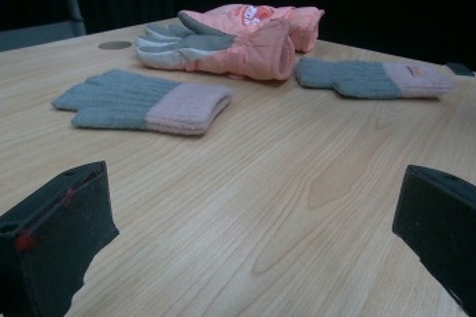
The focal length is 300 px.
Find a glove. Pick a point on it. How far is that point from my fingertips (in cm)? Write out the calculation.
Where the fingertips would meet: pixel (250, 184), depth ≈ 11.4 cm
Glove: pixel (377, 80), depth ≈ 32.5 cm
Ahead = object depth - fingertip depth = 32.5 - 11.4 = 21.1 cm
Right of the fingertips ≈ 15.8 cm
Down from the fingertips ≈ -10.0 cm
Distance = √(ahead² + right² + down²) = √(21.1² + 15.8² + (-10.0)²) = 28.2 cm
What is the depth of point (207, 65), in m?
0.342
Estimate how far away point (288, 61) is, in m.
0.333
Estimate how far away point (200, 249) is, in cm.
15.6
